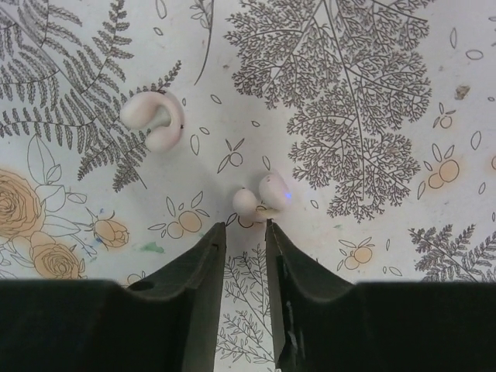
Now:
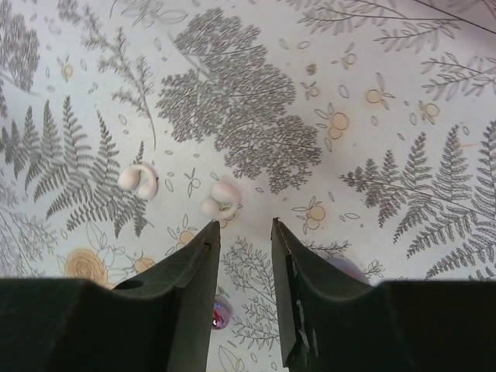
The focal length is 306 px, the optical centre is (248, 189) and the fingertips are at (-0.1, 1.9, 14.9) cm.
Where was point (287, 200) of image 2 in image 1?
[340, 229]
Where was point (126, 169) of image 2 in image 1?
[142, 95]
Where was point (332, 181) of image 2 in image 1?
[399, 230]
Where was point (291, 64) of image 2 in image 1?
[443, 71]
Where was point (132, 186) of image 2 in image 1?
[142, 125]
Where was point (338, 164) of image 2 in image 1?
[416, 215]
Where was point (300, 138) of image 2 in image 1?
[396, 168]
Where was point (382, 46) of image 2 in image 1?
out of view
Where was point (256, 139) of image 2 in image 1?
[345, 142]
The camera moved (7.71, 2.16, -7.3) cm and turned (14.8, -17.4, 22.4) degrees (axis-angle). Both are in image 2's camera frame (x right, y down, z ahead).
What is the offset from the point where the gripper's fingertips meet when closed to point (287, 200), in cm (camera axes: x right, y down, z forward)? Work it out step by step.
In image 1: (340, 229)
Lens distortion: small
With the camera's turn undone = (340, 229) rotated by (-14.8, 17.4, -22.4) degrees = (492, 257)
Parallax in x = 492 − 287 = 205 px
Pixels from centre = 492 − 248 = 244 px
Depth = (focal length × move right − pixels from centre × move ahead) ÷ parallax = (306 × 7.71 − 244 × (-7.3)) ÷ 205 = (2359.26 − (-1781.2)) ÷ 205 = 4140.46 ÷ 205 = 20.2 cm
Right of the camera = (x − centre x) × depth ÷ focal length = (287 − 248) × 20.2 ÷ 306 = 2.6 cm
Down from the camera = (y − centre y) × depth ÷ focal length = (200 − 189) × 20.2 ÷ 306 = 0.7 cm
Offset = (right, down, depth) − fingertips = (2.6, 0.7, 20.2) − (-0.1, 1.9, 14.9) = (2.7, -1.2, 5.3) cm
Between the fingers? no
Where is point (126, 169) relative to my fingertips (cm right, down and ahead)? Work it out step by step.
In image 1: (142, 95)
Lens distortion: small
With the camera's turn undone = (142, 95) rotated by (-14.8, 17.4, -22.4) degrees = (229, 204)
Parallax in x = 229 − 126 = 103 px
Pixels from centre = 229 − 248 = -19 px
Depth = (focal length × move right − pixels from centre × move ahead) ÷ parallax = (306 × 7.71 − (-19) × (-7.3)) ÷ 103 = (2359.26 − 138.7) ÷ 103 = 2220.56 ÷ 103 = 21.6 cm
Right of the camera = (x − centre x) × depth ÷ focal length = (126 − 248) × 21.6 ÷ 306 = -8.6 cm
Down from the camera = (y − centre y) × depth ÷ focal length = (169 − 189) × 21.6 ÷ 306 = -1.4 cm
Offset = (right, down, depth) − fingertips = (-8.6, -1.4, 21.6) − (-0.1, 1.9, 14.9) = (-8.5, -3.3, 6.7) cm
Between the fingers? no
